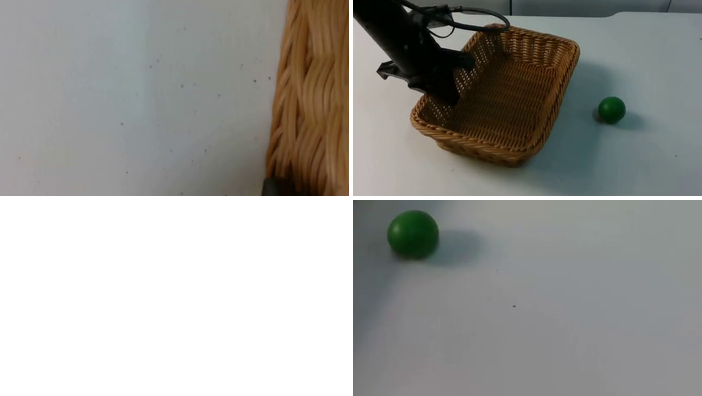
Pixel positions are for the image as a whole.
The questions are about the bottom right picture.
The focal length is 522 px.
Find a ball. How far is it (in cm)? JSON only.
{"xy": [412, 234], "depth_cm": 45.7}
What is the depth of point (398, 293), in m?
0.46
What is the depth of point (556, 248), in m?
0.48
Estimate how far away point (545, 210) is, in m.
0.51
